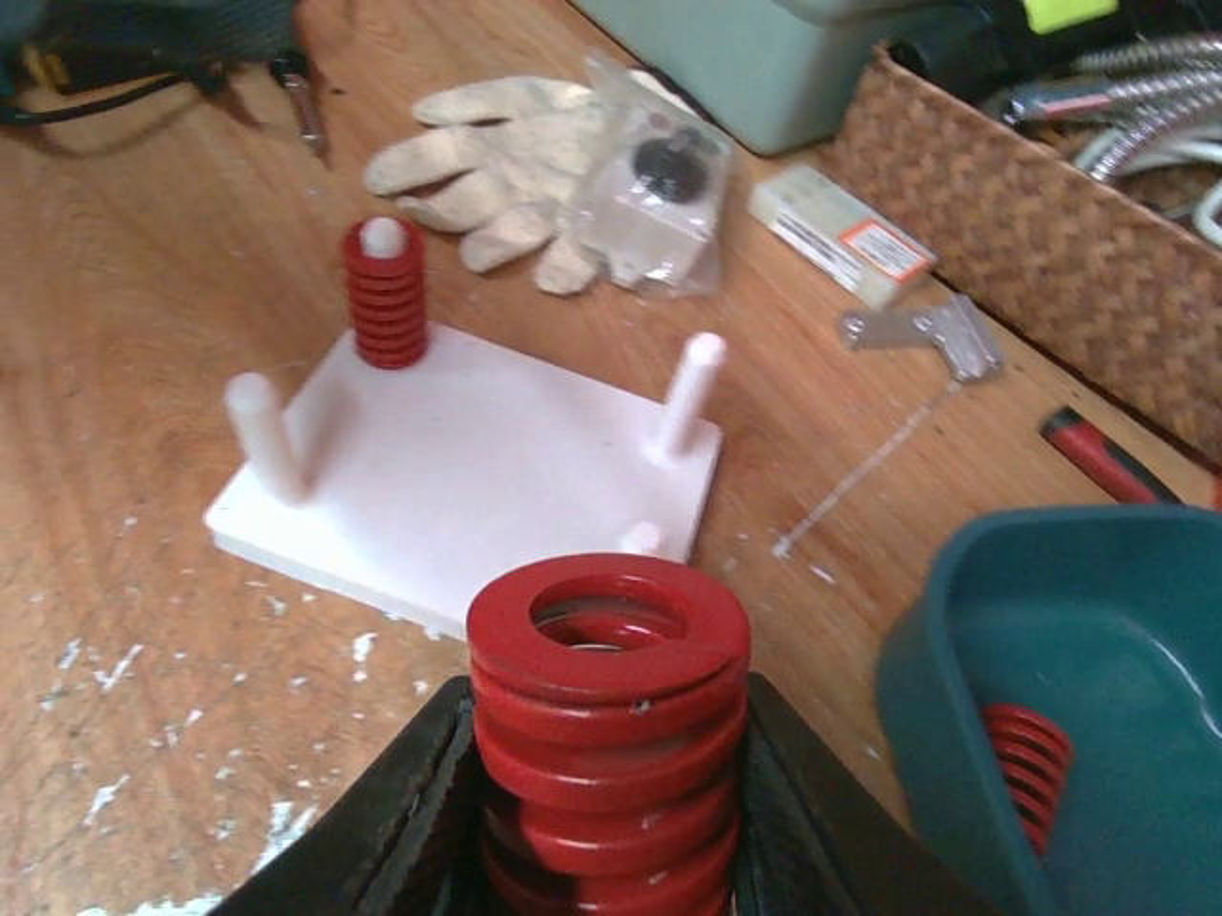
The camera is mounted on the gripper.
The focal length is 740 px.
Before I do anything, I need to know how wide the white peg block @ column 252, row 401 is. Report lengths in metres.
0.014 m

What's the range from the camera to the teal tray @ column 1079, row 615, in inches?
11.6 in

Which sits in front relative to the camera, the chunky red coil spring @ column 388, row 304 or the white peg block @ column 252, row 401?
the white peg block

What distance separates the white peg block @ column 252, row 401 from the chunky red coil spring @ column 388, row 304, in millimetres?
74 mm

